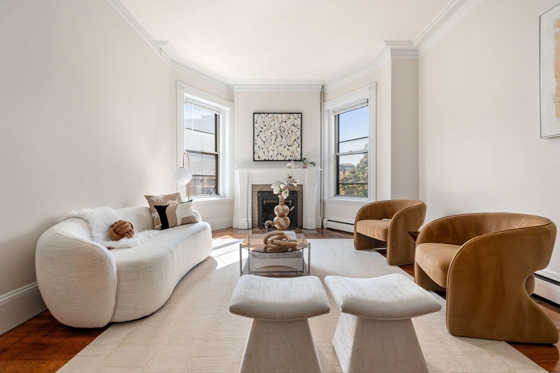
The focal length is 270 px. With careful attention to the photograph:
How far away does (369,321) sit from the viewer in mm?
1290

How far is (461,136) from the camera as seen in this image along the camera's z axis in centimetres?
319

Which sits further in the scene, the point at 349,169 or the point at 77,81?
the point at 349,169

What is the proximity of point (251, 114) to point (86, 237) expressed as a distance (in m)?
3.97

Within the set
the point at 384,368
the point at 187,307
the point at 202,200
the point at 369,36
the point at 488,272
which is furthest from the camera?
the point at 202,200

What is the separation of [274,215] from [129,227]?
10.7 feet

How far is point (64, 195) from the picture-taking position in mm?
2354

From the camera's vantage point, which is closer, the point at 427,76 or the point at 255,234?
the point at 255,234

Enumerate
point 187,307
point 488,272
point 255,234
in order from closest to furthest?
1. point 488,272
2. point 187,307
3. point 255,234

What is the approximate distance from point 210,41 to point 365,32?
220cm

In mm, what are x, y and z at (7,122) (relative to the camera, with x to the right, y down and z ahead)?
(-1882, -442, 1853)

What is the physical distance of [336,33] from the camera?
3.72m

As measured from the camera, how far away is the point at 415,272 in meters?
2.35

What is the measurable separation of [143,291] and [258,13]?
3.23 metres

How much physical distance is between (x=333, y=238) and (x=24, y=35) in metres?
4.27

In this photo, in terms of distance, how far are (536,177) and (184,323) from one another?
3.04 metres

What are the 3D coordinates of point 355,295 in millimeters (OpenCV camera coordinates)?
(363, 527, 1294)

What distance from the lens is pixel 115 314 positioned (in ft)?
6.02

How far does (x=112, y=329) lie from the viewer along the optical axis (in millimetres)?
1814

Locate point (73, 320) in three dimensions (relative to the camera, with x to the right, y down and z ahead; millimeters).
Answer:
(-1364, 889, 1773)

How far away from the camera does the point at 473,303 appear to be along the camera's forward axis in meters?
1.67

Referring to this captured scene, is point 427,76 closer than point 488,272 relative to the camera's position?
No

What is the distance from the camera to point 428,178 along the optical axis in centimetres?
387
